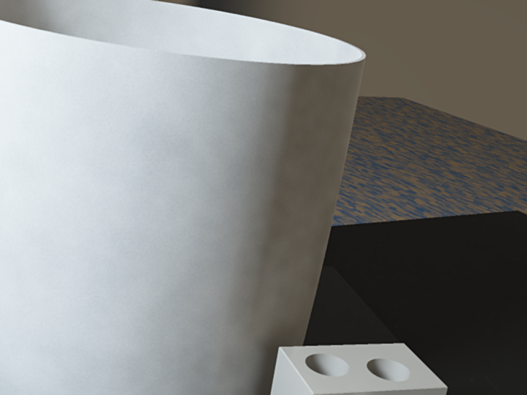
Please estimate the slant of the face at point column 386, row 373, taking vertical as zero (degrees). 0
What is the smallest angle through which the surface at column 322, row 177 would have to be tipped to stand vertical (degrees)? 1
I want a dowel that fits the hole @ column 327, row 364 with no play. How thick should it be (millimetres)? 20
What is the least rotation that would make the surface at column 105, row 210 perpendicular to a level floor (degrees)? 1
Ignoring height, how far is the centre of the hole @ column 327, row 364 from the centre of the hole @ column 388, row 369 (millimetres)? 29
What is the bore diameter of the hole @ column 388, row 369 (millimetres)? 20
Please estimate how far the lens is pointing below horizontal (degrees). 17
